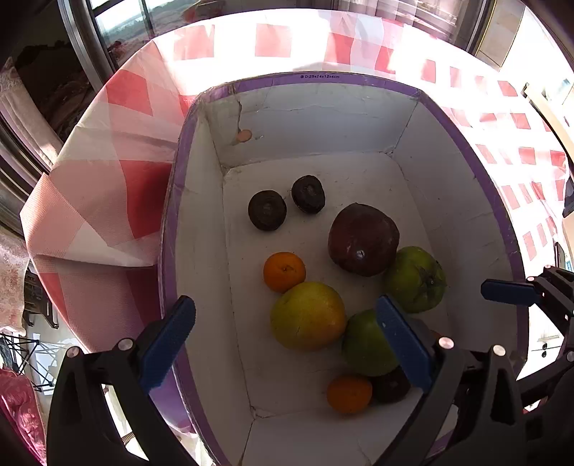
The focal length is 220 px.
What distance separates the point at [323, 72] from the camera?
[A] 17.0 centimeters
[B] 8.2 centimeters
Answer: A
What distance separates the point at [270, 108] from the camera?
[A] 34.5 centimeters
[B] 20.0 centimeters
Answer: B
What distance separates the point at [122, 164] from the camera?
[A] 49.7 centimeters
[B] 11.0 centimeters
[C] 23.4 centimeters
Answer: B
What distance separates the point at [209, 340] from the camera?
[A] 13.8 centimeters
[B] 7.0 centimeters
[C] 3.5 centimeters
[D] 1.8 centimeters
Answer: A
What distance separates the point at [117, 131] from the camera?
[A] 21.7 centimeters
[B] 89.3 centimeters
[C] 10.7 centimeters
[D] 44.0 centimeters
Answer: C
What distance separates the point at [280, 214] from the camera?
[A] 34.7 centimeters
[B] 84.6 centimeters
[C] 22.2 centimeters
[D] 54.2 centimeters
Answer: C
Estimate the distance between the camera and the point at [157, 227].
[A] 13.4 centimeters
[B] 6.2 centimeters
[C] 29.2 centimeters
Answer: A
